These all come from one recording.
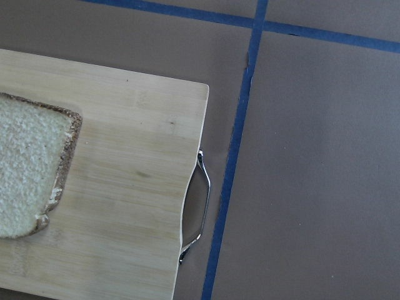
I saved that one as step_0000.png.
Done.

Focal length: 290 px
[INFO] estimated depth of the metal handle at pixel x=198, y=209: 30.0 centimetres
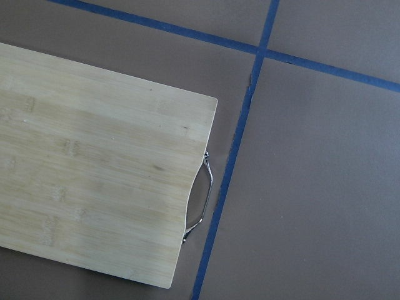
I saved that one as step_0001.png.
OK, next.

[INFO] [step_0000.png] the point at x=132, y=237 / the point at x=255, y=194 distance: 13.2 centimetres
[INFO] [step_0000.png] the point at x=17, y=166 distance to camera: 29.7 centimetres
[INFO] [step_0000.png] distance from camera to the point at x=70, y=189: 29.5 centimetres
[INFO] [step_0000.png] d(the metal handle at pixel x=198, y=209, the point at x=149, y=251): 6.5 centimetres
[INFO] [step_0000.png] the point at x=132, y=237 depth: 29.3 centimetres
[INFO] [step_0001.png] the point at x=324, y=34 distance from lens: 36.2 centimetres
